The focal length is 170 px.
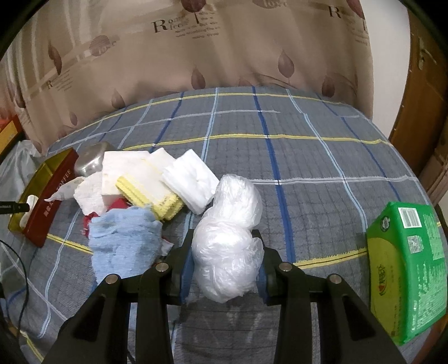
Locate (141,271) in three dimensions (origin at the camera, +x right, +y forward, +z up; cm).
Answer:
(-6.0, 10.6, -6.0)

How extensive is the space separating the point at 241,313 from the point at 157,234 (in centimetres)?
10.0

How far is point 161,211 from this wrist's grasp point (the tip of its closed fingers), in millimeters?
73

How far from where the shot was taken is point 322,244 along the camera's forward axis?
0.149 metres

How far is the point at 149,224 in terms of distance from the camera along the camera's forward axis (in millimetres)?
134

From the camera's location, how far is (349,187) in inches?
7.56

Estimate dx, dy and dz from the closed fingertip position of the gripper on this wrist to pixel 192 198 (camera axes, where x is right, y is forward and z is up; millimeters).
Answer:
(-33, 47, 28)

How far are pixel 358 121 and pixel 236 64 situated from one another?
36.4 centimetres

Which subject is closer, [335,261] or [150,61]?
[335,261]

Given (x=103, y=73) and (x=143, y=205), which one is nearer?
(x=143, y=205)

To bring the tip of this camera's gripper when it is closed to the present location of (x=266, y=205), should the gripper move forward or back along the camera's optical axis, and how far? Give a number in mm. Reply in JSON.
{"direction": "forward", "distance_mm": 60}

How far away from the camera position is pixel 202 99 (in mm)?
423

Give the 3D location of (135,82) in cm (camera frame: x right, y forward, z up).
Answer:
(-27.7, 41.6, 34.2)

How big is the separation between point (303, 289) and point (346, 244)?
130mm

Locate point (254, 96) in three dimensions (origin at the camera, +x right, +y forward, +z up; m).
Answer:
(0.084, 0.409, 0.252)

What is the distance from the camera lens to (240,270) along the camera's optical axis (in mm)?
85

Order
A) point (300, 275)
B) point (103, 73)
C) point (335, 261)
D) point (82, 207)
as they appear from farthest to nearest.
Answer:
point (103, 73) > point (82, 207) > point (335, 261) > point (300, 275)

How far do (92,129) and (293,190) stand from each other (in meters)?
0.634

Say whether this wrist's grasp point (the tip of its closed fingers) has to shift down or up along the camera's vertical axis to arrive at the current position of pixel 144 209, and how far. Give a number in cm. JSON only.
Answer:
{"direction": "up", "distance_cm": 1.9}

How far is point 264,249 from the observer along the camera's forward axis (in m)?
0.096

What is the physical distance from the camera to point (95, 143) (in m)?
0.366

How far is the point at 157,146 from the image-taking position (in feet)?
0.983

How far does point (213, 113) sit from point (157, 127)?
5.17 inches

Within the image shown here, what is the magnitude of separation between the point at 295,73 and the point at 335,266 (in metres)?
0.519

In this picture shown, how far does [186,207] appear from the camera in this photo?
198 mm

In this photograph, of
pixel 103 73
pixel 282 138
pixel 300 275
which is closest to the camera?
pixel 300 275

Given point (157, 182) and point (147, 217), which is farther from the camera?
point (157, 182)
